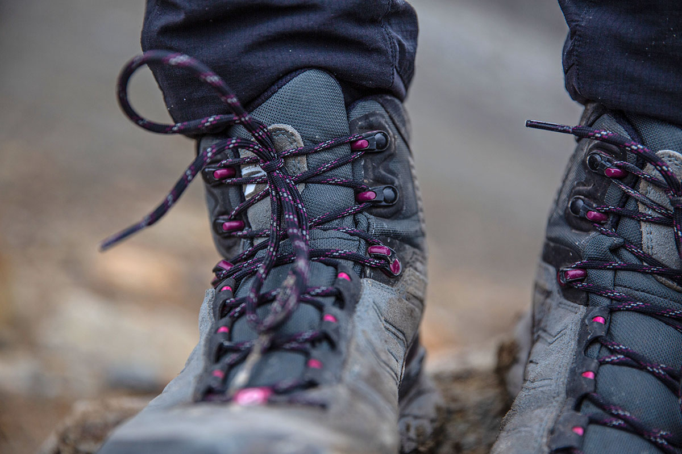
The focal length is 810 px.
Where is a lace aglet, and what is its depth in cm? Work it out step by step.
Pixel: (549, 126)
Edge pixels: (525, 122), (572, 130)
Size in the image = √((572 - 525)² + (130 - 122)²) = 48 px
True size ≈ 2.3 cm
Distance from the camera = focal length × true size / size in the image = 810 × 2.3 / 48 = 38.8 cm
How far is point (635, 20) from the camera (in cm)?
37.6
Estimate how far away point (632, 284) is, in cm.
38.0
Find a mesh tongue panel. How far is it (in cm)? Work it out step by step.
Pixel: (312, 126)
Edge pixels: (279, 379), (320, 72)
Size in the image = √((320 - 279)² + (379 - 72)²) = 310 px
True size ≈ 15.0 cm
Distance from the camera = focal length × true size / size in the image = 810 × 15.0 / 310 = 39.2 cm
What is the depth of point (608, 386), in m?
0.35
